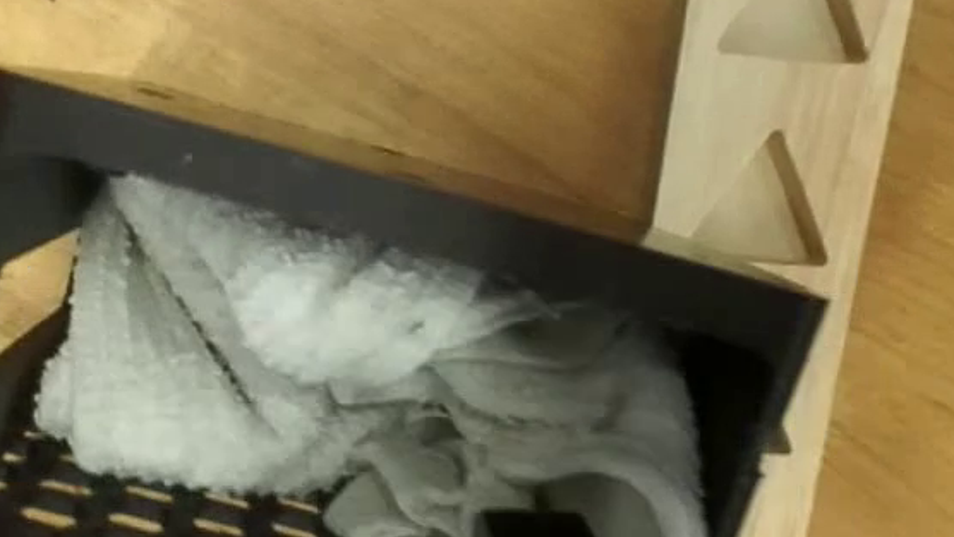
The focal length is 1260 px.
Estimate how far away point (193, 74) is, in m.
0.315
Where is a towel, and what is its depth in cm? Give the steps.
Pixel: (290, 359)
Edges: (72, 312), (697, 480)
Size in pixels = sqrt((697 - 72)^2 + (480 - 312)^2) = 647 px
Physical size ≈ 12.2 cm
Depth = focal length * physical size / size in pixels = 1260 * 12.2 / 647 = 23.8 cm
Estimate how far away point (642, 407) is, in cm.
21.2
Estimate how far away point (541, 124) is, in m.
0.315
